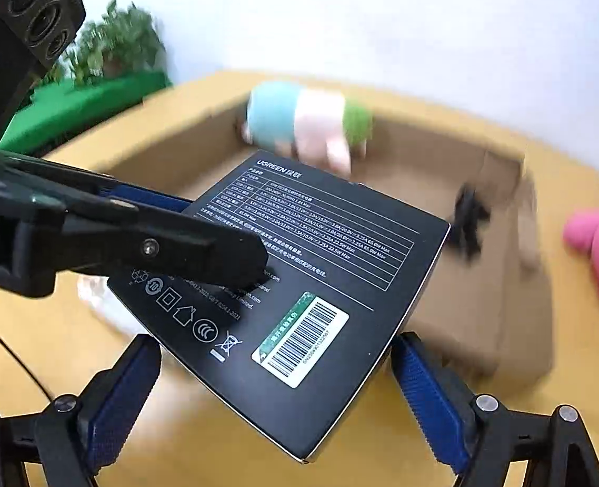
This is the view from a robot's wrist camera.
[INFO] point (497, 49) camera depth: 617 mm.
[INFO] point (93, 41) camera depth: 886 mm.
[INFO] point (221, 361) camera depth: 98 mm.
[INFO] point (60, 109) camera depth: 836 mm.
